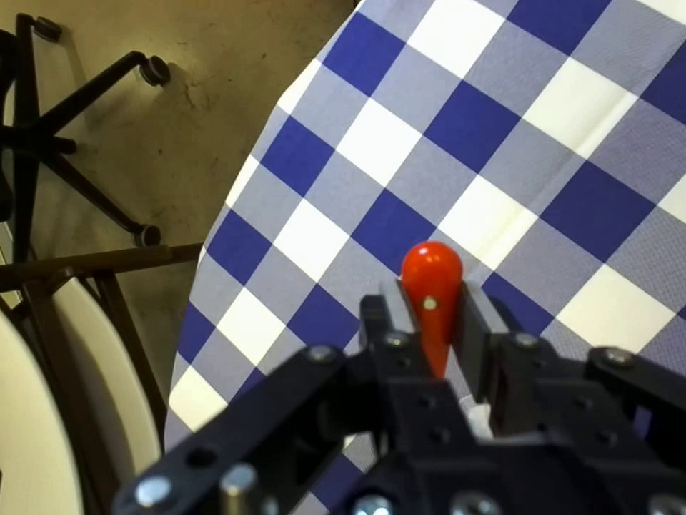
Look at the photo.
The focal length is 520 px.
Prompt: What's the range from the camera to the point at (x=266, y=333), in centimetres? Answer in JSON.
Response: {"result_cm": 38.5}

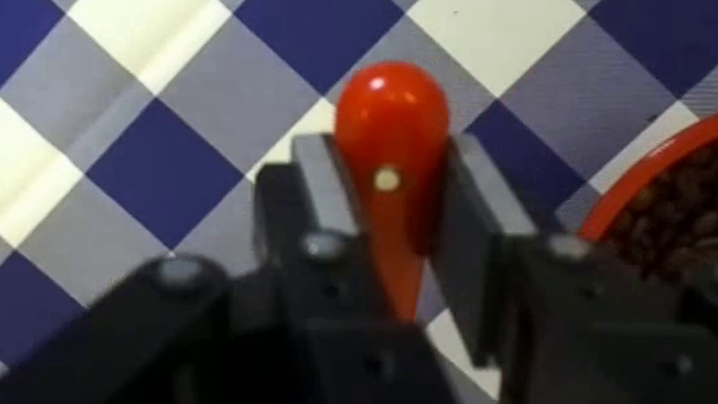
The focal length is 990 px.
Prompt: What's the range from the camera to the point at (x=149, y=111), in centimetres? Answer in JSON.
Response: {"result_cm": 34.9}

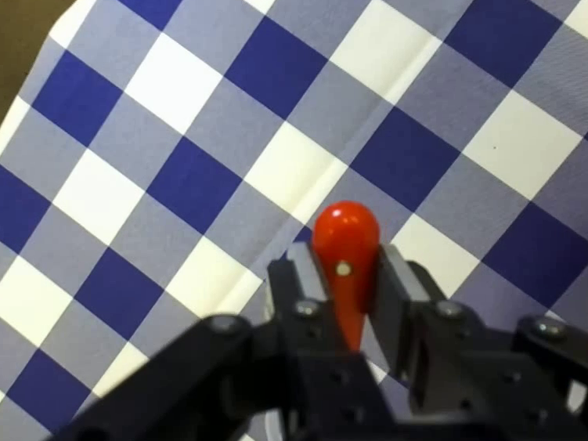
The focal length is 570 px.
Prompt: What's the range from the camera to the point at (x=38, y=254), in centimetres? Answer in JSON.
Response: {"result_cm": 34.2}

